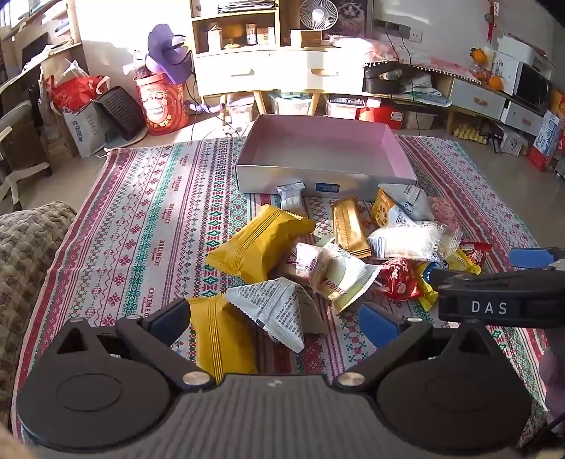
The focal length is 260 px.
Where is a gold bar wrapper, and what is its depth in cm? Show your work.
Position in the image: (348, 233)
Endpoints: (333, 233), (360, 226)
Size in the image = √((360 - 333)² + (233 - 226)²) = 28 px
Physical size ≈ 3.2 cm
Depth = focal length · physical size / size in the image = 260 · 3.2 / 28 = 29.7 cm
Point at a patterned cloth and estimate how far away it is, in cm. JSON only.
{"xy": [158, 208], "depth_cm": 35.1}
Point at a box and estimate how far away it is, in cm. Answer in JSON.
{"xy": [340, 158], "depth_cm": 42.5}
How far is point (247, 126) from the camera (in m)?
1.23
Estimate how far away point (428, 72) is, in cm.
101.1
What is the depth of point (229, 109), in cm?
119.1
